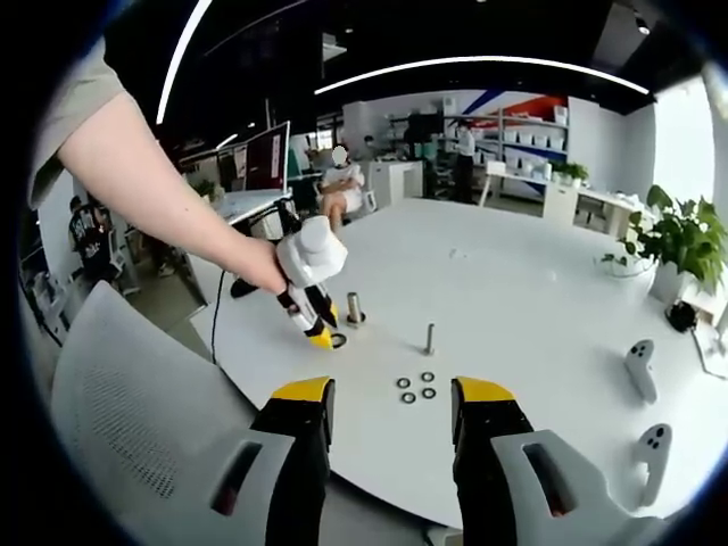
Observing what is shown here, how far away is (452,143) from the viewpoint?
4589mm

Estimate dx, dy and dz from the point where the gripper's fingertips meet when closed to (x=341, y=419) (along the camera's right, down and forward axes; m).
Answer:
(-0.062, 0.125, 0.131)

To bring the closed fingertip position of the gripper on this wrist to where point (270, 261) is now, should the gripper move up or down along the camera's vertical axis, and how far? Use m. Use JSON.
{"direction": "up", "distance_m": 0.072}

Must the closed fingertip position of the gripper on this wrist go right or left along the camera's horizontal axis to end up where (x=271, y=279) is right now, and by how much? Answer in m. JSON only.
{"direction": "left", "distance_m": 0.146}

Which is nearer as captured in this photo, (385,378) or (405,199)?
(385,378)

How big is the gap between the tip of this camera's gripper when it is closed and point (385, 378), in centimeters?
20.7

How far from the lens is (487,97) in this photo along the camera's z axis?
3.98 meters

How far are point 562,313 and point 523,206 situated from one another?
4425 mm

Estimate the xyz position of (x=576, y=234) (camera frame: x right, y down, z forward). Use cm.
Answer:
(80.1, -16.4, 75.2)

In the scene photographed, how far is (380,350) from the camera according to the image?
1.178 ft

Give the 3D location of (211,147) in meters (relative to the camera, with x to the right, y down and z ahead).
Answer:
(-4.014, -2.978, 3.979)

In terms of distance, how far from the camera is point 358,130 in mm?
5474

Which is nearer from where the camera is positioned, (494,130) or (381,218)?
(381,218)

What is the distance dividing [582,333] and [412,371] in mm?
334

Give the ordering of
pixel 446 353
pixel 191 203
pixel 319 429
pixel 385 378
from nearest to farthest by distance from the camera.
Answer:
pixel 319 429
pixel 191 203
pixel 385 378
pixel 446 353

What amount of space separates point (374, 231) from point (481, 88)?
18.402ft

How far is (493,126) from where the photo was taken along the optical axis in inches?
164.12

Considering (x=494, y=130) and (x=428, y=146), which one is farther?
(x=494, y=130)

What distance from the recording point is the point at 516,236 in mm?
739

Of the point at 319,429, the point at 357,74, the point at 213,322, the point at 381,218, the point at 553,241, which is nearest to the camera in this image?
the point at 319,429

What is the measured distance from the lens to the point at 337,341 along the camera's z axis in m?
0.38

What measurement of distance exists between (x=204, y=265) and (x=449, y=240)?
1.83 metres

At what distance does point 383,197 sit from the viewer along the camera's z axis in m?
3.58

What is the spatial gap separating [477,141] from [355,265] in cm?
532.4

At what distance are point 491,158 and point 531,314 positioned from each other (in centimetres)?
525.0

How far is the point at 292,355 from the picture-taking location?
0.36 metres

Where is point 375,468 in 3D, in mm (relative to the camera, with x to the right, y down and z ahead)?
(-7, 211, 200)
